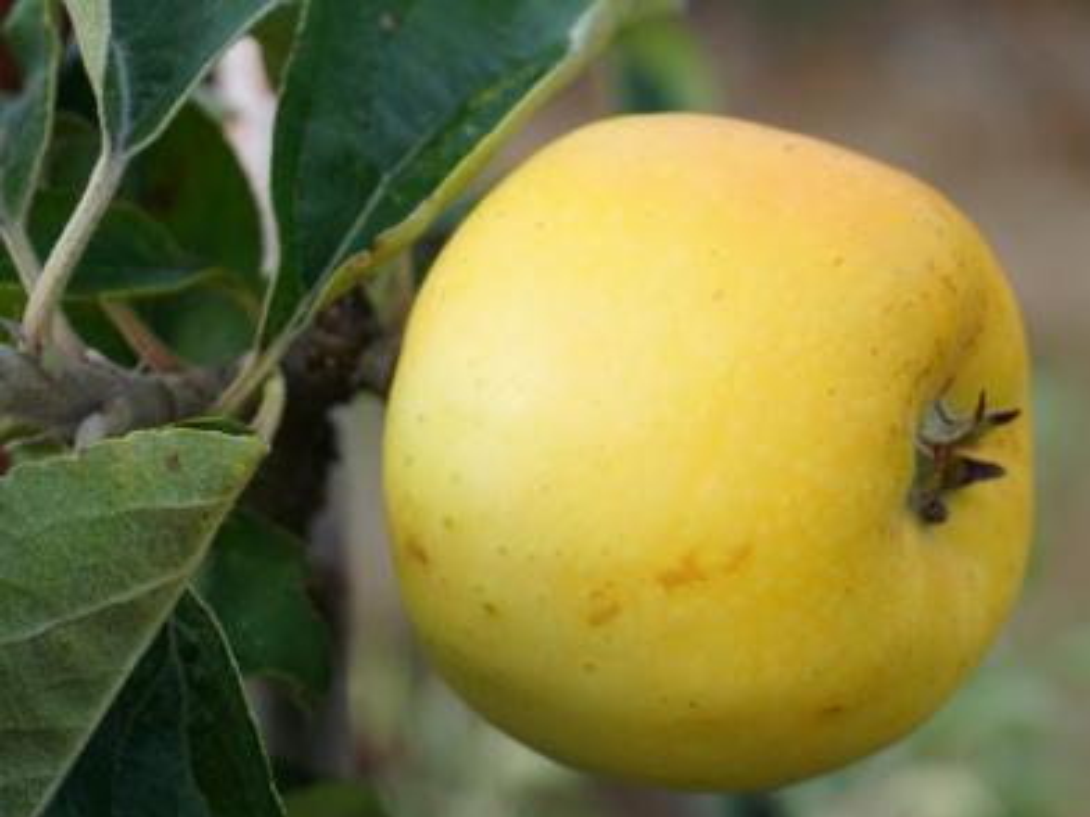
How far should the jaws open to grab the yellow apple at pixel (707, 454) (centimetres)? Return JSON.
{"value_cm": 7.0}
